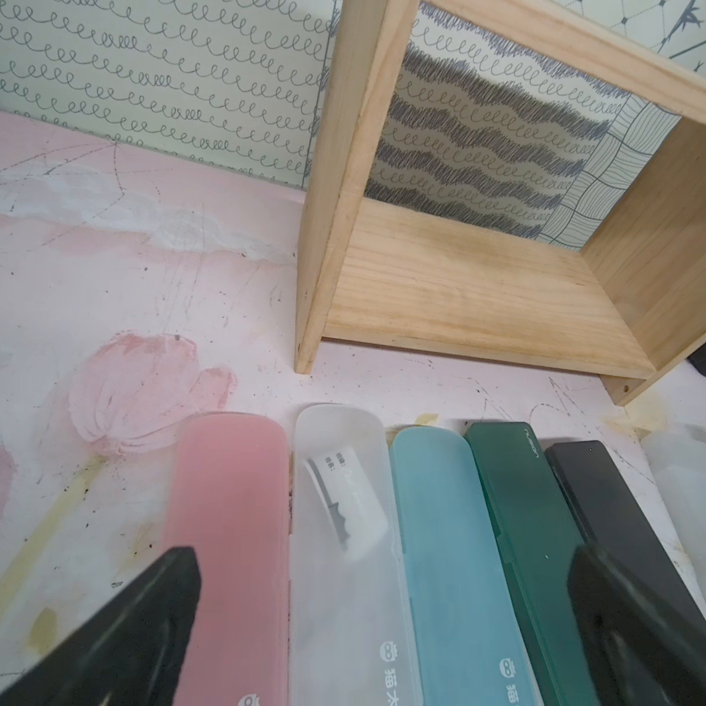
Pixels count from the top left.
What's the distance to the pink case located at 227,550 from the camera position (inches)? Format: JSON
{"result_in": 9.6}

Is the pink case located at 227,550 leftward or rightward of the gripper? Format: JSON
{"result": "left"}

